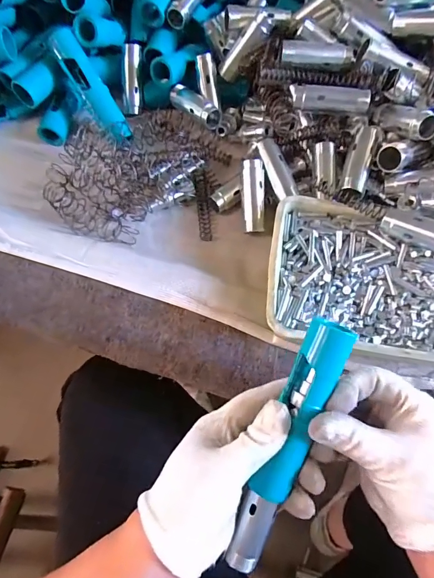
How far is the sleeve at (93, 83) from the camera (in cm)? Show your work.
Edges: (55, 28), (126, 139)
True span ≈ 13.6 cm
Apparent span = sqrt((126 - 55)^2 + (139 - 28)^2) = 132 px
Focal length ≈ 380 px
Depth = focal length * true span / apparent span = 380 * 13.6 / 132 = 39.2 cm
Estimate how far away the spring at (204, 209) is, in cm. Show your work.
Edges: (199, 170), (206, 241)
True span ≈ 7.4 cm
Apparent span = sqrt((206 - 199)^2 + (241 - 170)^2) = 71 px
Depth = focal length * true span / apparent span = 380 * 7.4 / 71 = 39.6 cm
